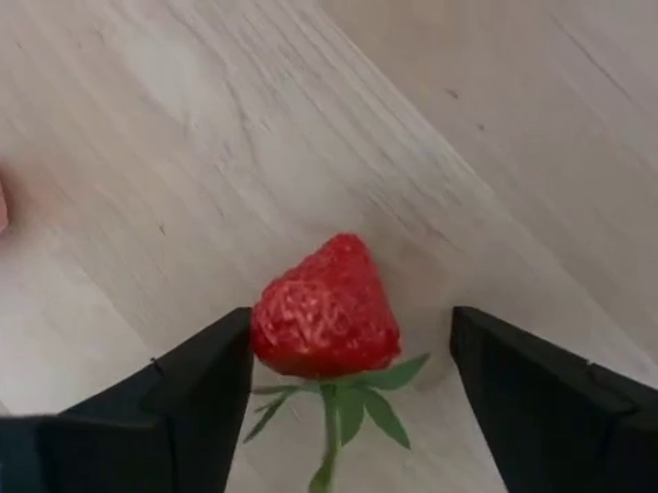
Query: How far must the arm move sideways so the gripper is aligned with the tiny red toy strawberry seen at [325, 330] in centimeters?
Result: left 0.8 centimeters
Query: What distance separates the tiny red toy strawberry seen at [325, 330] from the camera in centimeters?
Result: 8.5 centimeters
